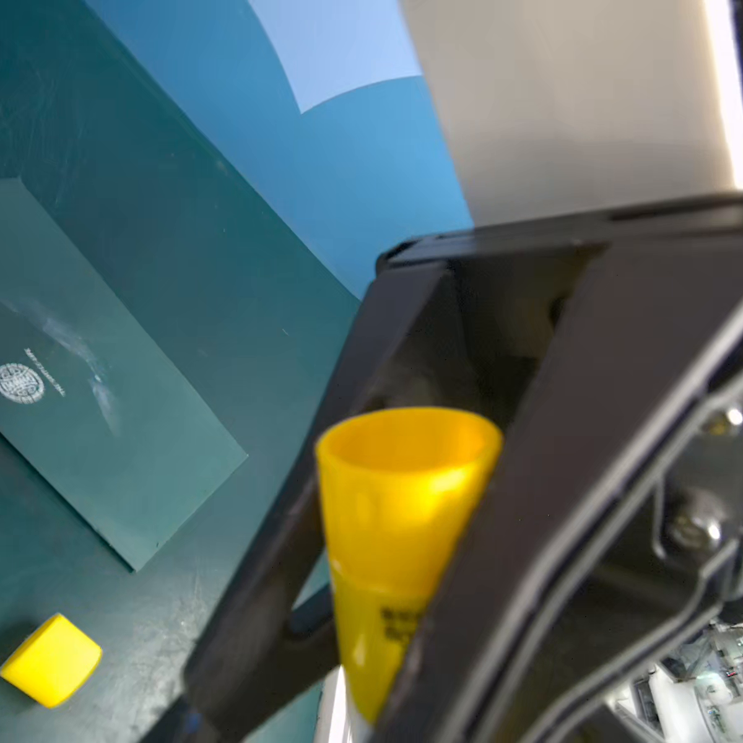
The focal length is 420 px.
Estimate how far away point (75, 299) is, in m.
0.256
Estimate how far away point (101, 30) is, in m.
0.373
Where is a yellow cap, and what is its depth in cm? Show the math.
Position in the image: (55, 659)
Opposite edges: (25, 640), (79, 686)
Size in pixels = sqrt((79 - 25)^2 + (686 - 640)^2) = 71 px
Real size: about 2.8 cm
Distance = focal length * real size / size in pixels = 420 * 2.8 / 71 = 16.6 cm
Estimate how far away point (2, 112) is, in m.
0.269
